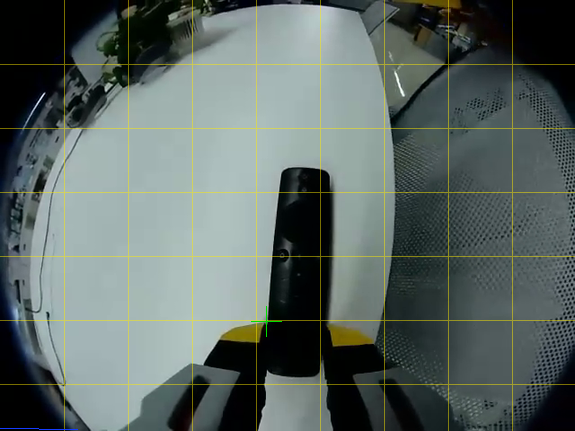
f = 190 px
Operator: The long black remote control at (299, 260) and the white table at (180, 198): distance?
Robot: Estimated: 4.8 inches.
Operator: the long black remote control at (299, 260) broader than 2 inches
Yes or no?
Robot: No.
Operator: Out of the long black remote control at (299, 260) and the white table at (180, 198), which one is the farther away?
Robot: The white table is further.
